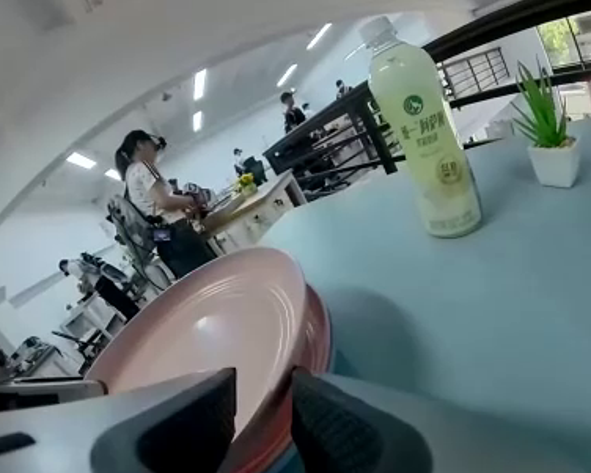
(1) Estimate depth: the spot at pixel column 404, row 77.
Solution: Roughly 17.5 cm from the viewpoint.
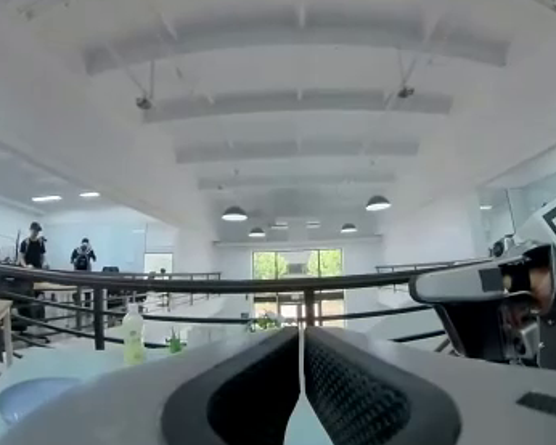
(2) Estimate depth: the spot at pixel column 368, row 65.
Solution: Roughly 293.3 cm from the viewpoint.
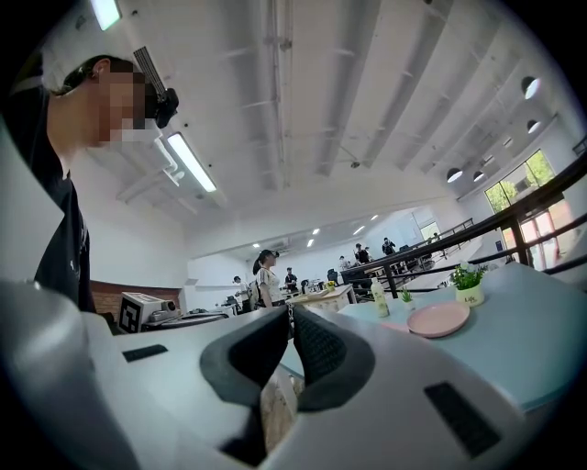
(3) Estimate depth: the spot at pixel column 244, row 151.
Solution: Roughly 223.7 cm from the viewpoint.
